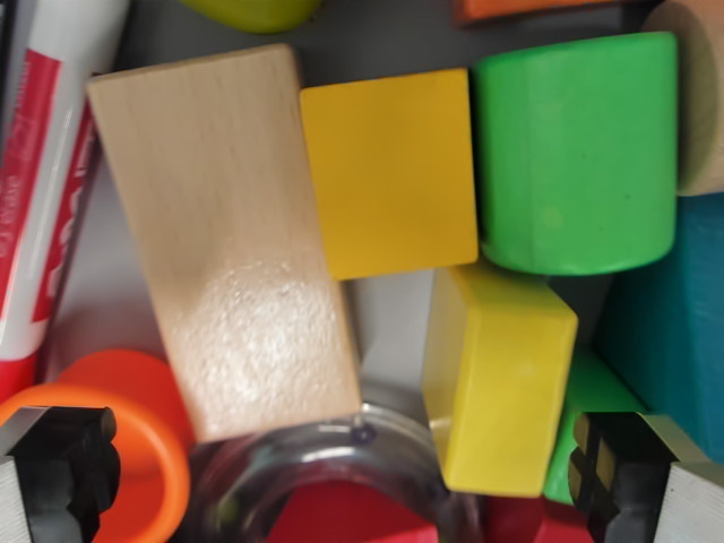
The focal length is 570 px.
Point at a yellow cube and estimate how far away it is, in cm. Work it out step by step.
Location: (388, 140)
Edges: (382, 78), (408, 271)
Size in pixels = √((408 - 382)² + (271 - 78)²) = 195 px
True size ≈ 4.0 cm
Depth = focal length × true size / size in pixels = 570 × 4.0 / 195 = 11.7 cm
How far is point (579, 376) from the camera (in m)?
0.148
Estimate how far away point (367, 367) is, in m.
0.168
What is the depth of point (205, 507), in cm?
17.0
